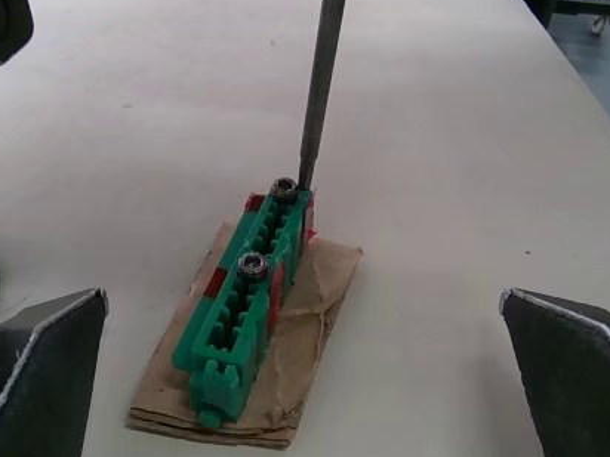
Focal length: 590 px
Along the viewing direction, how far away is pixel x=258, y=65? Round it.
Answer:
Around 19 centimeters.
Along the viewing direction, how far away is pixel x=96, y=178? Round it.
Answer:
Around 14 centimeters.
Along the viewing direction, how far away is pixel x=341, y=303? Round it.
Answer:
Around 11 centimeters.
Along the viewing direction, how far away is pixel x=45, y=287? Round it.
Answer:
Around 11 centimeters.
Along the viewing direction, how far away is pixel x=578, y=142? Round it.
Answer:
Around 16 centimeters.
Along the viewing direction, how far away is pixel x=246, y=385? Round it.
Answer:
Around 9 centimeters.
